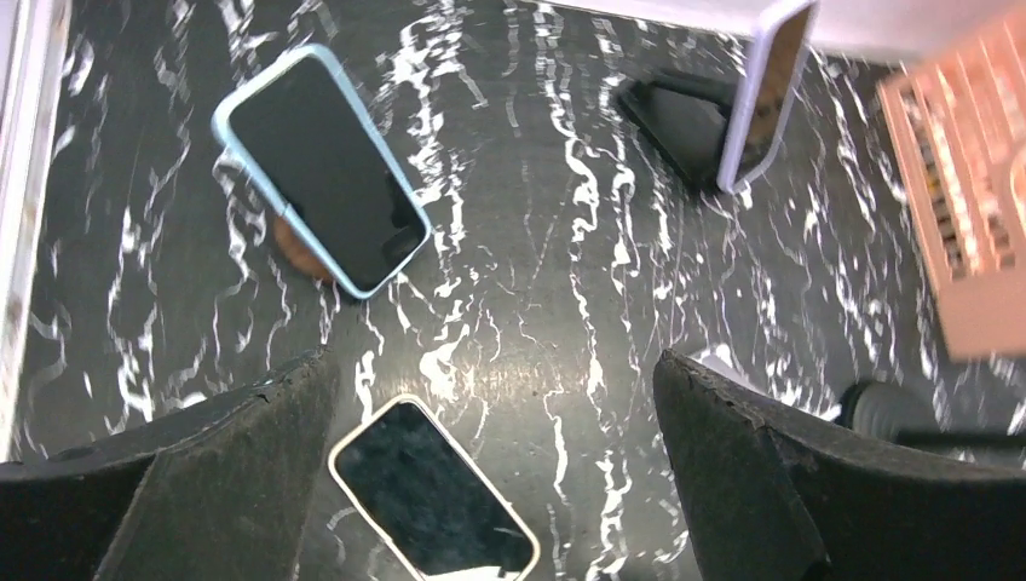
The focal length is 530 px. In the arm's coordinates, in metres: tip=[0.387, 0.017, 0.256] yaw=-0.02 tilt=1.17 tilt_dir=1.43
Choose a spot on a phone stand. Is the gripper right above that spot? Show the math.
Phone stand: at (678, 105)
Where the gripper would land: (401, 408)
Offset right in the image ~ 0.249 m
Offset up in the image ~ 0.295 m
Image right, in the arm's axes = (cos(yaw), sin(yaw)) = (cos(-0.02), sin(-0.02)) = (1.000, -0.020)
Image up, in the arm's axes = (-sin(yaw), cos(yaw)) = (0.020, 1.000)
Move = offset right * image right + offset up * image up = 0.249 * (1.000, -0.020) + 0.295 * (0.020, 1.000) = (0.255, 0.290) m
New position = tip + move = (0.387, 0.017) + (0.255, 0.290) = (0.642, 0.307) m
Distance to move = sqrt(0.255**2 + 0.290**2) = 0.386 m
Lined up (within 0.02 m)? 0.386 >= 0.02, so no
